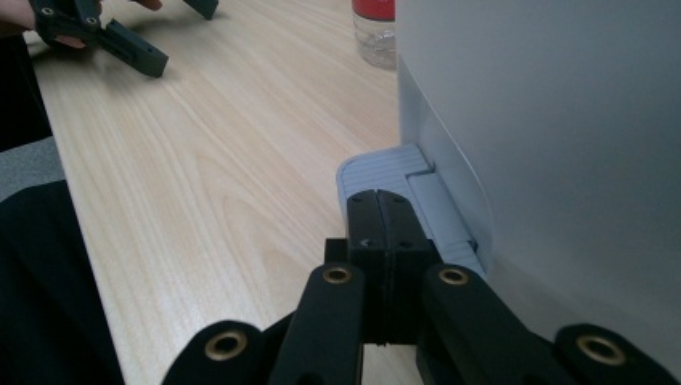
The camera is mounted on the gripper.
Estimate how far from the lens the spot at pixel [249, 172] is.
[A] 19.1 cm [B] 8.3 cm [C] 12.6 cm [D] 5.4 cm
[A]
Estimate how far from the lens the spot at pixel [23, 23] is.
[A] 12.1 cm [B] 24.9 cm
[B]
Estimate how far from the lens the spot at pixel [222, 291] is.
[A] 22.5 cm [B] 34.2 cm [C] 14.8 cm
[C]
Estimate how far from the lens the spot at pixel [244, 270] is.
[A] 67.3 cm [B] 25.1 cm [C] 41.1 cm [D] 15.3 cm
[D]
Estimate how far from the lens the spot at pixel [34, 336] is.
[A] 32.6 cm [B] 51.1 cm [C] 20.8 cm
[C]
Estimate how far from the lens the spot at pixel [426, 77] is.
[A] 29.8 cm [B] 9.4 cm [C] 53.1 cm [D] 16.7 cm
[B]
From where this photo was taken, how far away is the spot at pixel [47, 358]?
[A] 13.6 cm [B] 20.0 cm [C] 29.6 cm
[B]
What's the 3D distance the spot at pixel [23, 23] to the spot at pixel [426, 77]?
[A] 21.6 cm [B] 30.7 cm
[B]
